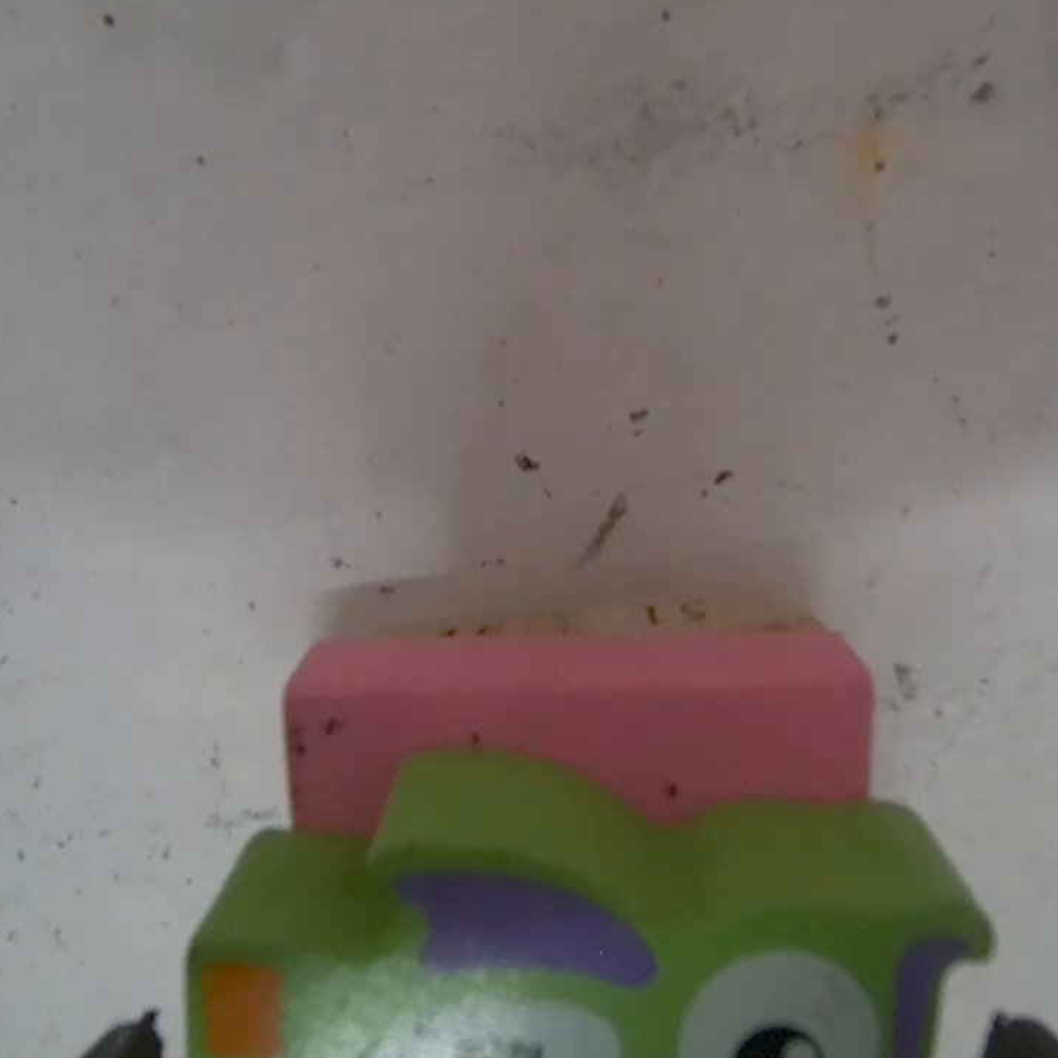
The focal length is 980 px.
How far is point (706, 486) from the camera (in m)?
0.140
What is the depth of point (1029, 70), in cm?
12.9
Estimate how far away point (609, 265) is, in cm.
13.4
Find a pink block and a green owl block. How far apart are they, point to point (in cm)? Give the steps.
Pink block: pixel (682, 717), depth ≈ 10.0 cm
Green owl block: pixel (565, 1029), depth ≈ 8.6 cm
Offset across the image ≈ 2.5 cm
Depth offset = 10.0 - 8.6 = 1.4 cm
Straight-line distance = √(offset across the image² + depth offset²) = √(2.5² + 1.4²) = 2.9 cm
